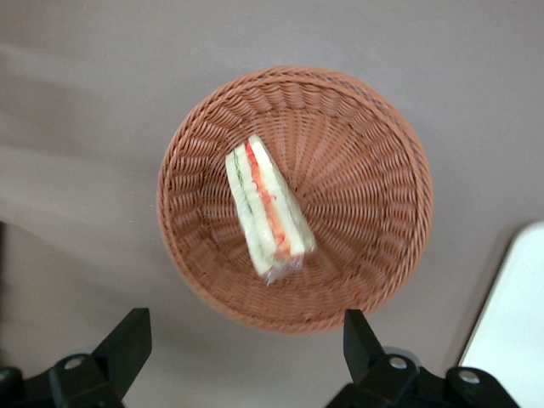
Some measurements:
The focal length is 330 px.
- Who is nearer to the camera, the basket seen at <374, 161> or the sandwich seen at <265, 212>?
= sandwich
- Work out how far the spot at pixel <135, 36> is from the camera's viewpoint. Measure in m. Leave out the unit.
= 0.375
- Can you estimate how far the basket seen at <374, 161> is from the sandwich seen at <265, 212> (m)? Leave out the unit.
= 0.150
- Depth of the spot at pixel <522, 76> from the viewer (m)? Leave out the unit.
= 0.355
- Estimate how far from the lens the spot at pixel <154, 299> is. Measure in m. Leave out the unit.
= 0.453
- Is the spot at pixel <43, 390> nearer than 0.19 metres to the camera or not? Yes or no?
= yes
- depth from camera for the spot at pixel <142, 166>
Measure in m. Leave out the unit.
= 0.410
